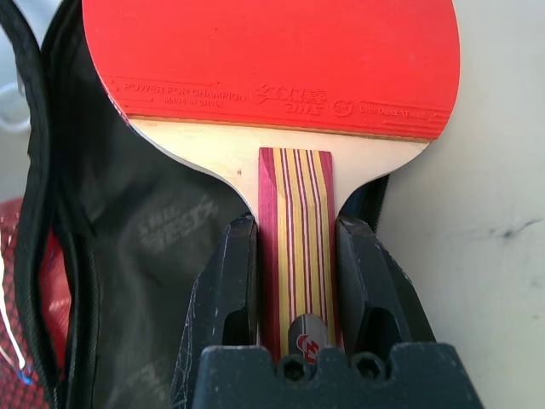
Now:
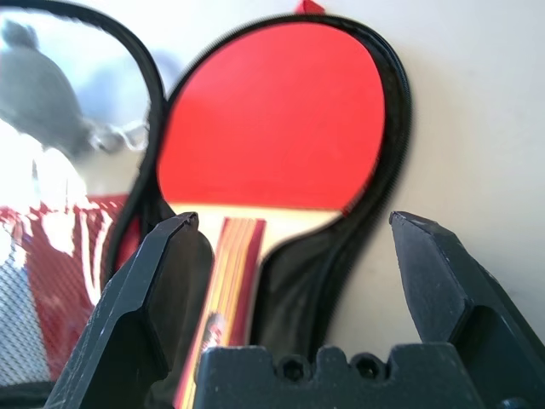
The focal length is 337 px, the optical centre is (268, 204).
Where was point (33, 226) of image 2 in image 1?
out of view
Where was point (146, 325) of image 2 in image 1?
on the gripper
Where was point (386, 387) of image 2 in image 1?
on the gripper
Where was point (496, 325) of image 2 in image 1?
on the gripper
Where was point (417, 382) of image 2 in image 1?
on the gripper
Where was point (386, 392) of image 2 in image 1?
on the gripper
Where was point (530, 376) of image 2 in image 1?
on the gripper
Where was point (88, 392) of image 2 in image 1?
on the gripper
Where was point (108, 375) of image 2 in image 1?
on the gripper
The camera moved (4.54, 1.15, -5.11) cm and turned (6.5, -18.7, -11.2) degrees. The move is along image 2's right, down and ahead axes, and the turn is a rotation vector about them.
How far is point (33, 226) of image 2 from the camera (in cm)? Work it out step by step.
Match in image 1: out of view, so can't triangulate
Depth by eye ~ 26.0 cm
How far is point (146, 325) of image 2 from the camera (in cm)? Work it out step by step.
Match in image 1: it moves with the camera, so can't triangulate
Depth by eye ~ 7.9 cm
